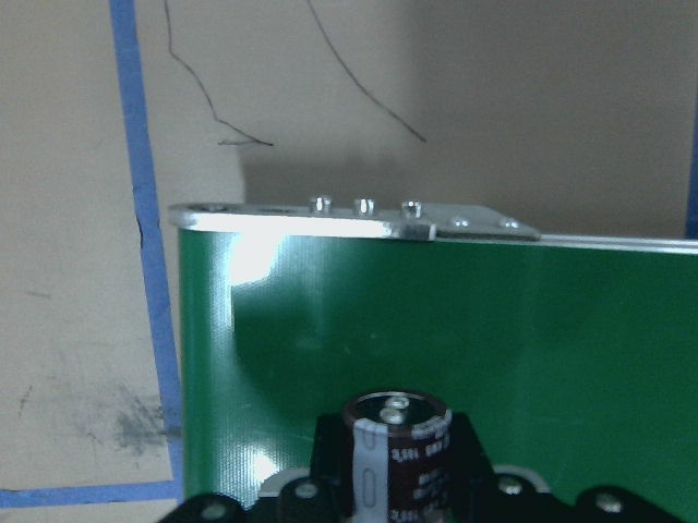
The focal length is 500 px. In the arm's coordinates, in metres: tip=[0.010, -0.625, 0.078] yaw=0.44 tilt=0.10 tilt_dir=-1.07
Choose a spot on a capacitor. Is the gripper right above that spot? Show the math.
Capacitor: pixel (396, 463)
Where the gripper would land: (391, 444)
Gap right in the image ≈ -0.001 m
Gap up in the image ≈ 0.010 m (measured parallel to the ground, though from here the point appears below the landing spot)
Image right, in the arm's axes = (cos(yaw), sin(yaw)) = (cos(0.44), sin(0.44)) = (0.905, 0.426)
Image up, in the arm's axes = (-sin(yaw), cos(yaw)) = (-0.426, 0.905)
Move = gap right × image right + gap up × image up = -0.001 × (0.905, 0.426) + 0.010 × (-0.426, 0.905) = (-0.005, 0.009) m
New position = tip + move = (0.010, -0.625) + (-0.005, 0.009) = (0.005, -0.616) m
Distance to move = √((-0.005)² + 0.009²) = 0.010 m
Lined up (within 0.02 m)? 0.010 < 0.02, so yes
